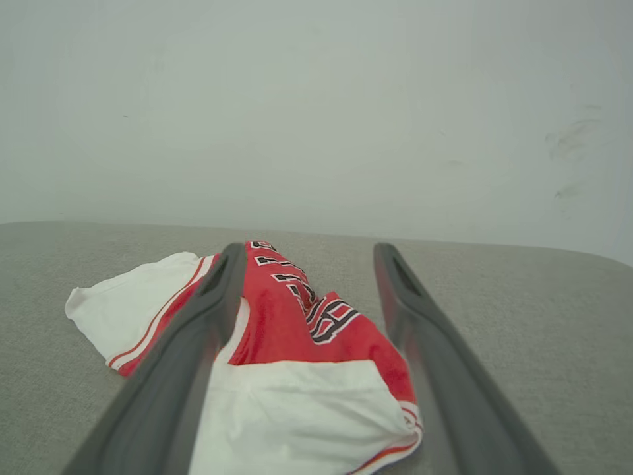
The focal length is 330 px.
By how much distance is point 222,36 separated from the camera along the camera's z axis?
557 mm

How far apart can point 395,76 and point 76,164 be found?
72.4cm

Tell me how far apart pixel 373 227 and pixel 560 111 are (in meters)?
0.369

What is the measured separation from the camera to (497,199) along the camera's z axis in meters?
0.604

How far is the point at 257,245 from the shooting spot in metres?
0.310

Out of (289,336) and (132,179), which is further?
(132,179)

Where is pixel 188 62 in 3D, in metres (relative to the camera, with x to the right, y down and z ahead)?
(-0.240, -0.327, 0.584)

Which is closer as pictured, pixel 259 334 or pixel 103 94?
pixel 259 334

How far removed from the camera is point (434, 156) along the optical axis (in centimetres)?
58.9

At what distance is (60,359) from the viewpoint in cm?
26.0

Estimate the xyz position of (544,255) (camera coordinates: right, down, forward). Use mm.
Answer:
(298, 24, 422)

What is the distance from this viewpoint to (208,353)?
0.076m

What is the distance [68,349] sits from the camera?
0.271 m

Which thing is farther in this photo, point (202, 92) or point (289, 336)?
point (202, 92)

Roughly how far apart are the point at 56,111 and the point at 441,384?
904mm

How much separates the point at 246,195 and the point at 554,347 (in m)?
0.569

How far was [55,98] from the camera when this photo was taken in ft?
2.152

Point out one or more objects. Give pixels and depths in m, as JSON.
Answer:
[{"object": "garment", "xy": [295, 342], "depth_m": 0.211}]
